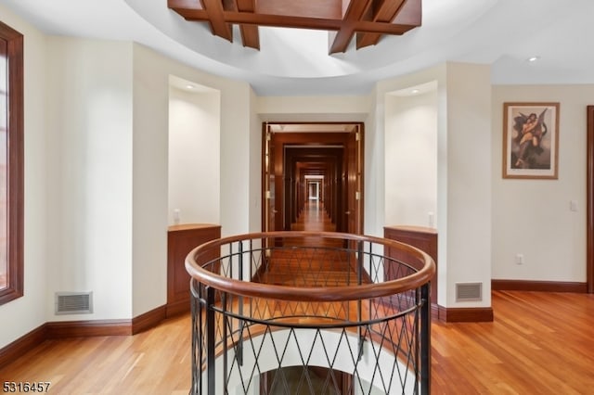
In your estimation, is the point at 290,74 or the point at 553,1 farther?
the point at 290,74

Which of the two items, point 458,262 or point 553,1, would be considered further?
point 458,262

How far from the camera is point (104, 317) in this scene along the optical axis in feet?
8.64

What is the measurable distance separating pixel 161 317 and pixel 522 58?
460 cm

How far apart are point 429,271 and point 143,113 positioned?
2.72 metres

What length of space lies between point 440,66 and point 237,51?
212 centimetres

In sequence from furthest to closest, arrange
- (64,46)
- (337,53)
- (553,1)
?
(337,53)
(64,46)
(553,1)

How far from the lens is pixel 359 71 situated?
3.16 metres

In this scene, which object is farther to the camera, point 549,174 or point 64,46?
point 549,174

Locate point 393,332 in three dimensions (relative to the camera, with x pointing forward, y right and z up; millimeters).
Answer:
(2818, 945, -1316)

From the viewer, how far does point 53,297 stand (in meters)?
2.57

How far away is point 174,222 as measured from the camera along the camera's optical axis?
3.47 meters

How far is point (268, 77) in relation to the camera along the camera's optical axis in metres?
3.30

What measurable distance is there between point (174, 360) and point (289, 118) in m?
3.18

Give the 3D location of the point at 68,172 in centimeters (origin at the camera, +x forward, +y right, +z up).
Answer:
(258, -204, 22)

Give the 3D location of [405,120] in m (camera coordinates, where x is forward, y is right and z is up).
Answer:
(3.52, 1.32, 0.94)

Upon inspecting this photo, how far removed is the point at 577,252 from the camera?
372cm

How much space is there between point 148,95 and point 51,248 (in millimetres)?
1639

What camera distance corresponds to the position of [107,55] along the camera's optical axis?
2590 mm

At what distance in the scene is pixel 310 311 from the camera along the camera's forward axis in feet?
10.7

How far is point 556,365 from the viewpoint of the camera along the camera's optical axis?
2260mm

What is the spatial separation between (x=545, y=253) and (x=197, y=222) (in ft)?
14.6

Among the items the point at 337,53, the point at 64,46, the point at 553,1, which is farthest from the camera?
the point at 337,53
